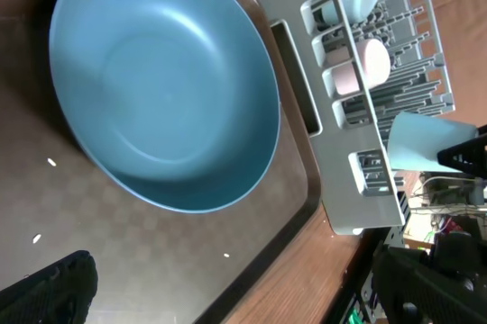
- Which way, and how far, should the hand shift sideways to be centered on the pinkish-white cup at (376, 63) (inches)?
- Something like 6.9in to the right.
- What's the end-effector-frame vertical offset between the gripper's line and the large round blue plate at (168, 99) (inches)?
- Shift 0.3in up to line up.
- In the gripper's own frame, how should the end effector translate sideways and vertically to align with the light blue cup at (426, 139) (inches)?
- Go 9.1in to the right and 2.2in down.
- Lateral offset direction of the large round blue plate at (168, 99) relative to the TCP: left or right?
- The large round blue plate at (168, 99)? left.
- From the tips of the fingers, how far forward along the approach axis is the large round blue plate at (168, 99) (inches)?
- 7.6in forward.
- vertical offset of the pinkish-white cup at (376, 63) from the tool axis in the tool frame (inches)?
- Moving 1.0in up aligns it.
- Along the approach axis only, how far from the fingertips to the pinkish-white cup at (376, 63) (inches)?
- 11.9in in the pointing direction.
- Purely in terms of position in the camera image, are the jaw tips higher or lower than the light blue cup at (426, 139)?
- In the camera image, the jaw tips appear lower than the light blue cup at (426, 139).
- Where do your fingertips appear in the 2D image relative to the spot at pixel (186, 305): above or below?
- The fingertips appear above the spot at pixel (186, 305) in the 2D image.
